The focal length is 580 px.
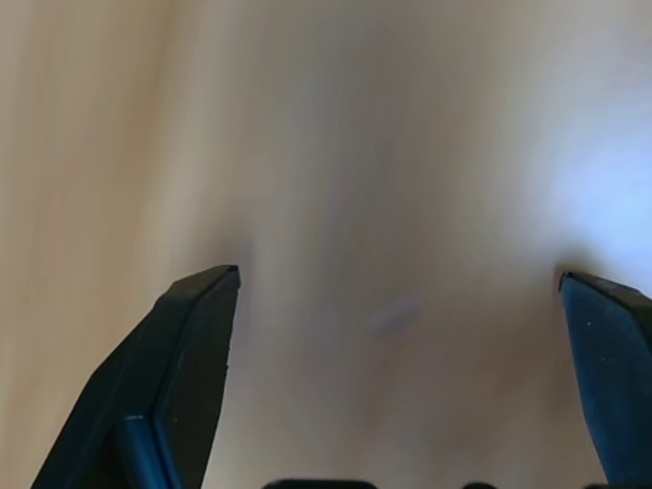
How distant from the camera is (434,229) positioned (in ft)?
0.422

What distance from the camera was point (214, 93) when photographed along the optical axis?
0.138 metres

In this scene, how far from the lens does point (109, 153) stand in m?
0.147

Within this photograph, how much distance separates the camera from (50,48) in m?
0.147

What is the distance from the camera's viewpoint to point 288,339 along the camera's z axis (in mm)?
142

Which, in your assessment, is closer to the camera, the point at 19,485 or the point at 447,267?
the point at 447,267

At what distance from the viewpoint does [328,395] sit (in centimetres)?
14.1

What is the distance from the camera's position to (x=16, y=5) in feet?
0.486

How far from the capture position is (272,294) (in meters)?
0.141

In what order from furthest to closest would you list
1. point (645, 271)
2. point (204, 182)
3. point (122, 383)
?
point (204, 182), point (645, 271), point (122, 383)

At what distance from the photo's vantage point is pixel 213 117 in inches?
5.47

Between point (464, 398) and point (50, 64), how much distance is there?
13.0 centimetres

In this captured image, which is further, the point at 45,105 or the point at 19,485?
the point at 19,485

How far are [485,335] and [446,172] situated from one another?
38 millimetres

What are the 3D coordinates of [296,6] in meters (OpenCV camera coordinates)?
(-0.006, -0.053, 0.130)

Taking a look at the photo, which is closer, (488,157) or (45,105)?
(488,157)

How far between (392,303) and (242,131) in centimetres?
5.3

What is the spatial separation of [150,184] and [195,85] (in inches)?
1.05

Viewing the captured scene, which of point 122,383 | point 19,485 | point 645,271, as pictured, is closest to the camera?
point 122,383

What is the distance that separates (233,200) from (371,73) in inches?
1.73

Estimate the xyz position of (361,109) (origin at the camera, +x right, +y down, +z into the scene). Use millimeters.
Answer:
(8, -30, 129)

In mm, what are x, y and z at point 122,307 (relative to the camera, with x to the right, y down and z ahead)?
(-53, 17, 153)

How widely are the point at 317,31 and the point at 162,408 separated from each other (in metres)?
0.088
